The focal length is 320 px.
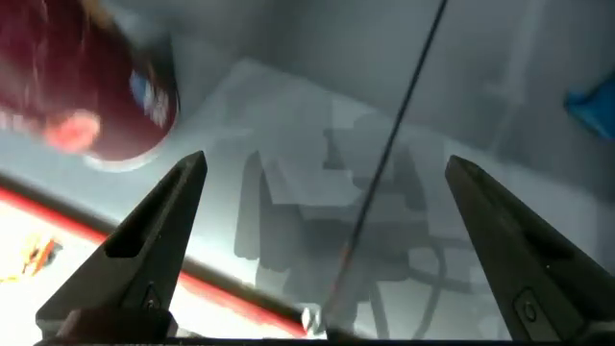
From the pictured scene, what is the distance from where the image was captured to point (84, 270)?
2.82 inches

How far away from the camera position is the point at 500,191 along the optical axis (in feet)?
0.322

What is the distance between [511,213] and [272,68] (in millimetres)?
169

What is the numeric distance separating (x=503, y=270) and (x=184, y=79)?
0.205 m

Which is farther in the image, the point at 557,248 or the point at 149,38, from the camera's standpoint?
the point at 149,38

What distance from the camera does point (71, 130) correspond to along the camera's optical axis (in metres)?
0.142

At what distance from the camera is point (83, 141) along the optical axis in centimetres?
15.5

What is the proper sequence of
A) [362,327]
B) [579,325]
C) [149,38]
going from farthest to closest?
[149,38] → [362,327] → [579,325]

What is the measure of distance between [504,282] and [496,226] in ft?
0.051

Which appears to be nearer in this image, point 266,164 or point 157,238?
point 157,238

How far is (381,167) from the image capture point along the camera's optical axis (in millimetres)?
198

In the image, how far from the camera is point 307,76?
8.35 inches

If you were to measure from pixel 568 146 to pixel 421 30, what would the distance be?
0.125m

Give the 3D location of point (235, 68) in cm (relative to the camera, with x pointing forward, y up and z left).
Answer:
(21.2, 7.1, 4.9)

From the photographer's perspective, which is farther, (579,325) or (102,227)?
(102,227)

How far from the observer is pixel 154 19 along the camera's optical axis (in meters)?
0.223

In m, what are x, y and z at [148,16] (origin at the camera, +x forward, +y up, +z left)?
(0.224, 0.113, 0.115)

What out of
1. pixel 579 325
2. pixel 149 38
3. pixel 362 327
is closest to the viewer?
pixel 579 325

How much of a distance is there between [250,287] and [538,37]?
0.262 m

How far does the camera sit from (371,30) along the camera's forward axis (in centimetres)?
22.2

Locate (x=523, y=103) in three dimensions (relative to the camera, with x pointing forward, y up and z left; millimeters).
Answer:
(212, 48, -146)

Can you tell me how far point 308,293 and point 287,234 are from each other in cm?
3.5

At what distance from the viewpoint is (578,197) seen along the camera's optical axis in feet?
0.650
